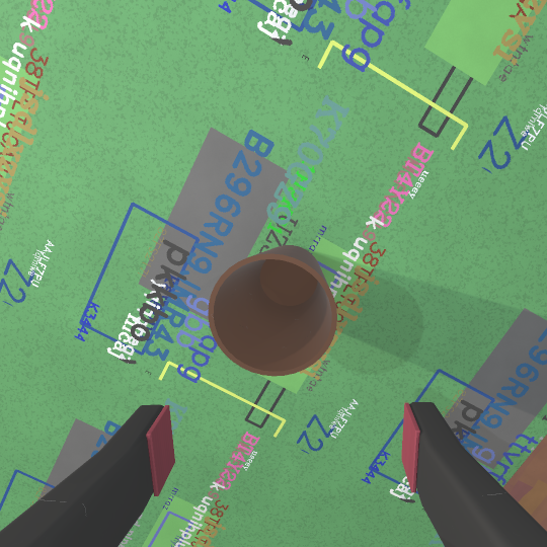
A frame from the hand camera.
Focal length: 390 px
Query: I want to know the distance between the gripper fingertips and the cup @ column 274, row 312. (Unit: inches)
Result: 6.1 in
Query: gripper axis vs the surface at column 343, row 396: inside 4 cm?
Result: no
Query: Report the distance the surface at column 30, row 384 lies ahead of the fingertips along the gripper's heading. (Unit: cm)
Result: 18.3 cm
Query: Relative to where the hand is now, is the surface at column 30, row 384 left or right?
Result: left
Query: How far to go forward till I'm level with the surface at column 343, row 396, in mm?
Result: 172 mm
